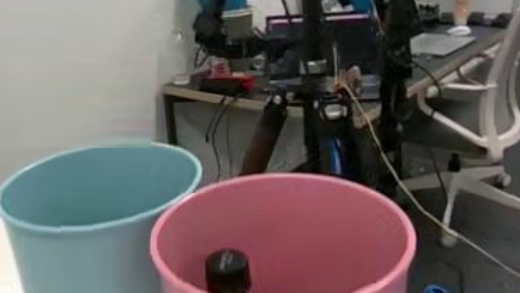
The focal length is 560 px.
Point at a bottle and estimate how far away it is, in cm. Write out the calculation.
Location: (226, 271)
Opposite edges: (206, 279), (249, 274)
Size in pixels = √((249 - 206)² + (279 - 274)²) = 43 px
Physical size ≈ 2.9 cm
Depth = focal length · physical size / size in pixels = 560 · 2.9 / 43 = 37.8 cm
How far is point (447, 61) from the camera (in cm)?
206.0
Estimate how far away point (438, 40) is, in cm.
236.9
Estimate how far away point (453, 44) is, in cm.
227.1
